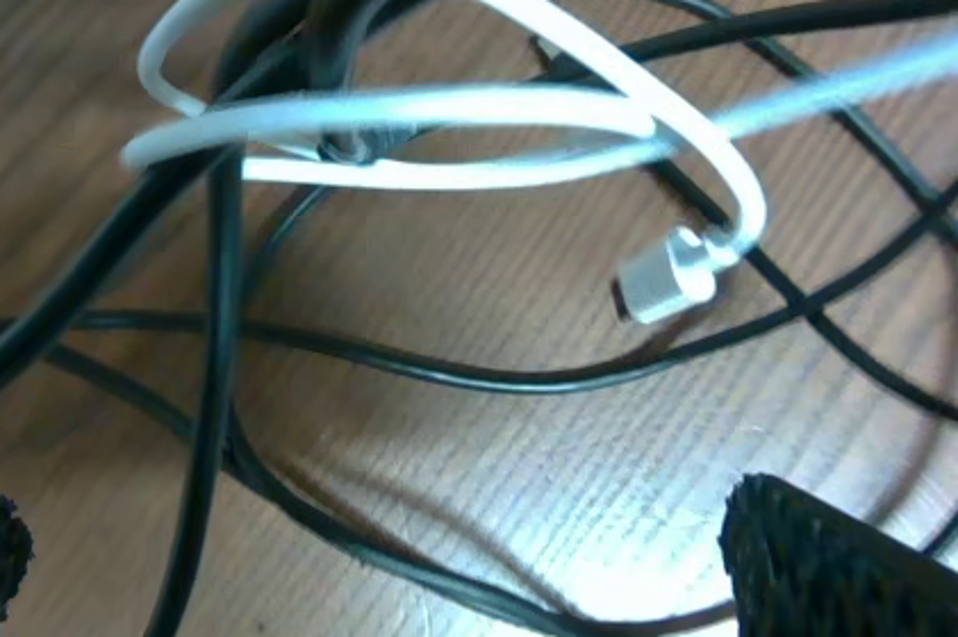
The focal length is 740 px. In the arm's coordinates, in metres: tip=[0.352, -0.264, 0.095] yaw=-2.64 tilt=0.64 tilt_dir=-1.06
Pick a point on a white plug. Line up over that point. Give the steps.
White plug: at (667, 276)
Going straight down, the gripper lands at: (370, 462)
Offset right in the picture ≈ 0.077 m
Offset up in the picture ≈ 0.048 m
Picture right, in the arm's axes = (cos(yaw), sin(yaw)) = (cos(-2.64), sin(-2.64)) = (-0.877, -0.481)
Picture up, in the arm's axes = (-sin(yaw), cos(yaw)) = (0.481, -0.877)
Move = offset right × picture right + offset up × picture up = 0.077 × (-0.877, -0.481) + 0.048 × (0.481, -0.877) = (-0.044, -0.079) m
New position = tip + move = (0.352, -0.264) + (-0.044, -0.079) = (0.308, -0.343) m
Length of the move = √((-0.044)² + (-0.079)²) = 0.090 m
Lined up to begin with (within 0.02 m)? 0.090 ≥ 0.02, so no
